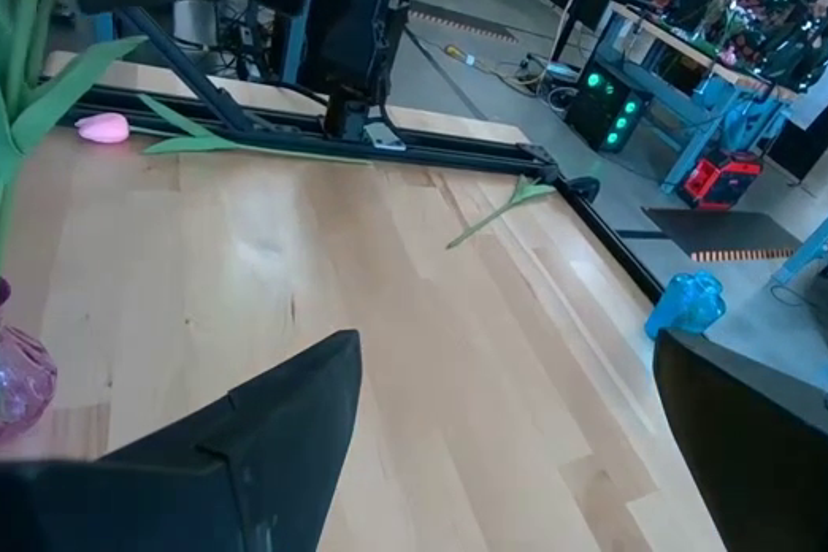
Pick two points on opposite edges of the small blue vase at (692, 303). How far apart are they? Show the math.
Actual size ≈ 8.0 cm
Opposite edges: (654, 308), (723, 299)
Size in the image = √((723 - 654)² + (308 - 299)²) = 70 px
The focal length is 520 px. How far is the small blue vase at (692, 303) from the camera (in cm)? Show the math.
Depth = focal length · actual size / size in the image = 520 · 8.0 / 70 = 59.4 cm
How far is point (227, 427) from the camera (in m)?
0.06
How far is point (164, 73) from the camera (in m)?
0.74
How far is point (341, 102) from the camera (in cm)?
69.8
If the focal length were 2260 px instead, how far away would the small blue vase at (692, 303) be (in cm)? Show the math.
Depth = focal length · actual size / size in the image = 2260 · 8.0 / 70 = 258.3 cm
